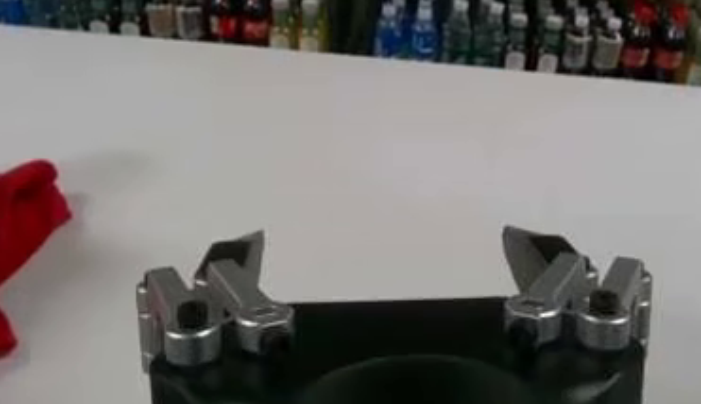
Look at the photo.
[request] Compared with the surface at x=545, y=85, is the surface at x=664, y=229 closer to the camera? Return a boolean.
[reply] true
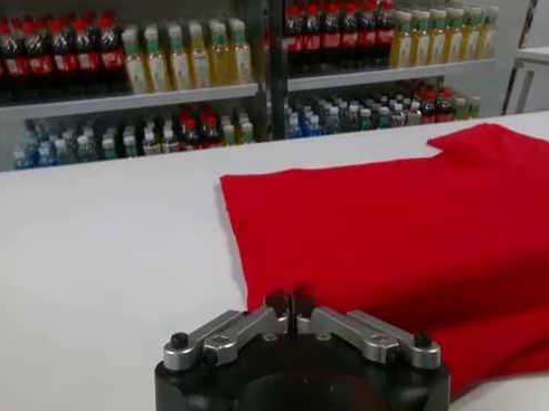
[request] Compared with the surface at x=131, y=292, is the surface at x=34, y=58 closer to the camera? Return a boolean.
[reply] false
